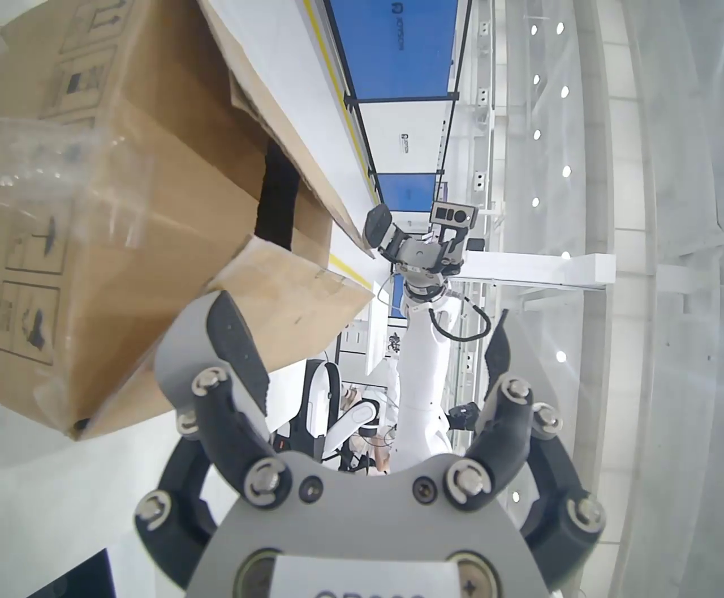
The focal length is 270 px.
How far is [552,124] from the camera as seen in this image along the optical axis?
561.1cm

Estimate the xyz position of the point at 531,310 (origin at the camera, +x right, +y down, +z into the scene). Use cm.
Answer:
(397.9, 27.1, 656.5)

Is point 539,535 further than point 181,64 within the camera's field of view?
No

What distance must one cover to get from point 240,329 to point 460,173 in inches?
276.68

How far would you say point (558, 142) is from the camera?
549.5 centimetres

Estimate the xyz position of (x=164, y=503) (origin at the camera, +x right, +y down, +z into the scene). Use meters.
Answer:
(-0.052, 0.052, 0.064)

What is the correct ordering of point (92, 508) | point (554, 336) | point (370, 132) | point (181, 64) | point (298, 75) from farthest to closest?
1. point (554, 336)
2. point (370, 132)
3. point (298, 75)
4. point (92, 508)
5. point (181, 64)

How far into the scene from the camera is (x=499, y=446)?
69 millimetres

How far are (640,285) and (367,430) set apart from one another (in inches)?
219.19

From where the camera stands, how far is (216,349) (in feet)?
0.28

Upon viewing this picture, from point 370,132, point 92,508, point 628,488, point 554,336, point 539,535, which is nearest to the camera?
point 539,535

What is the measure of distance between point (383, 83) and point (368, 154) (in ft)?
3.84

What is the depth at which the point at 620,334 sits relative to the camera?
4602 millimetres

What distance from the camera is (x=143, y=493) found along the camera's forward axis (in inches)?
11.93

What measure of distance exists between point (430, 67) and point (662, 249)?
16.074 ft

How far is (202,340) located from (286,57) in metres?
2.25

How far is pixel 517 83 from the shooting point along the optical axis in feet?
19.17

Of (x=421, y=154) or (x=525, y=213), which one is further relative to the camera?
(x=525, y=213)

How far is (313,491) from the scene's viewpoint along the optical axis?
63 millimetres

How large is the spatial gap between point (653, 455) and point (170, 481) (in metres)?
6.70

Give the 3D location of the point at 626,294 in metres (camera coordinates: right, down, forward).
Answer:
(4.595, -0.085, 4.580)

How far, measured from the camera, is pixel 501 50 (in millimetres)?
5793

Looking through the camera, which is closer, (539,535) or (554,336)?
(539,535)
